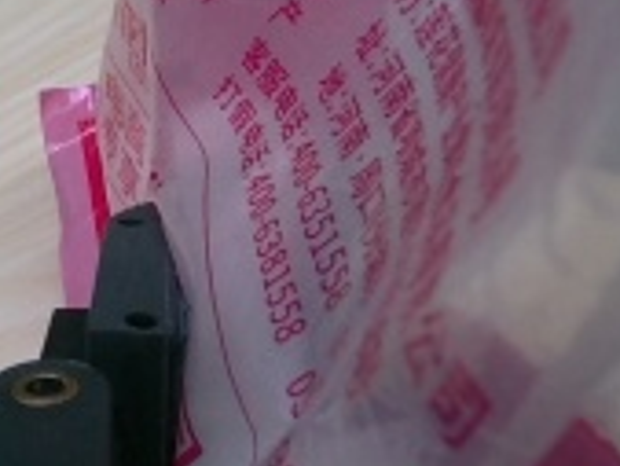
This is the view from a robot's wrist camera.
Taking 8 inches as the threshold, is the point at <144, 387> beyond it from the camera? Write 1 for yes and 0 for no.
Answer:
0
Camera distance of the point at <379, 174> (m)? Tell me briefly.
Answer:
In this image, the depth of the point at <379, 174> is roughly 0.079 metres.
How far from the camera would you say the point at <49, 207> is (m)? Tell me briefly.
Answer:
In camera coordinates, the point at <49, 207> has a depth of 0.200 metres.
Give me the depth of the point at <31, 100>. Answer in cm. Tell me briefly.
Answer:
The camera is separated from the point at <31, 100> by 22.4 centimetres.
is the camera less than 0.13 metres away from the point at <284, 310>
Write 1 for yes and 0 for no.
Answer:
1
